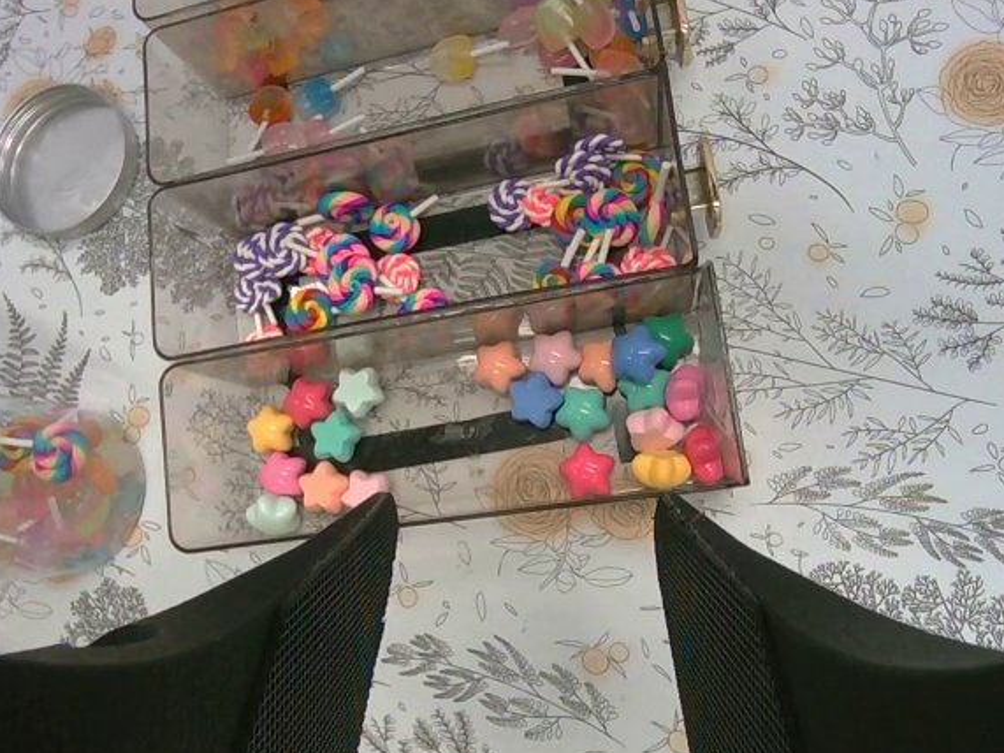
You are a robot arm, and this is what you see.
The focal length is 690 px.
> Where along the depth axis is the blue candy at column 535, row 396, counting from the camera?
0.301 meters
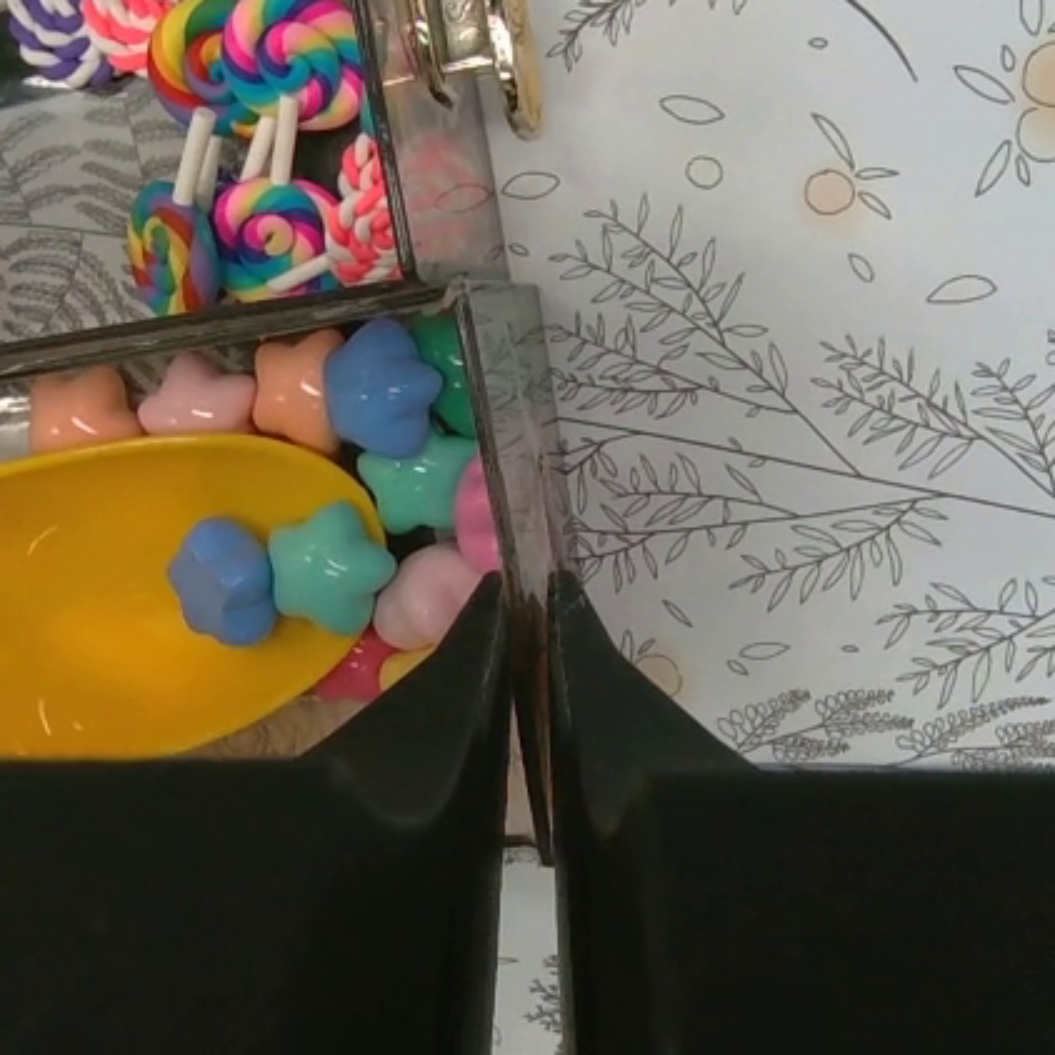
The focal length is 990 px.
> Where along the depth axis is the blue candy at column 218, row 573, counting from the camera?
0.163 meters
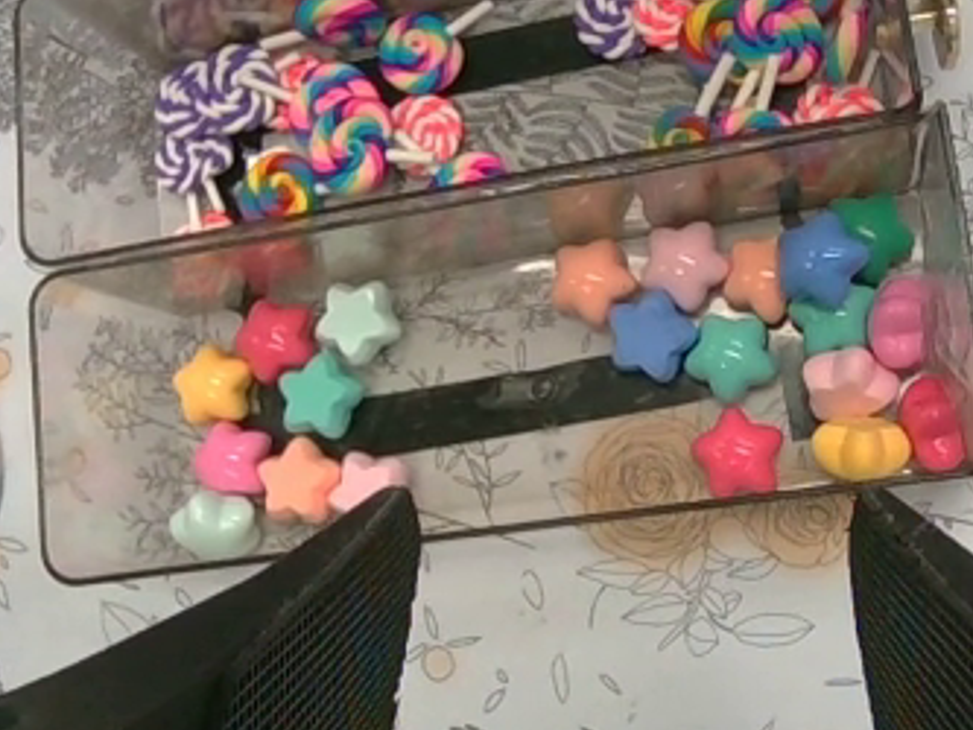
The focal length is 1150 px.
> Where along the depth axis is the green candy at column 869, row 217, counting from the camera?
0.295 meters
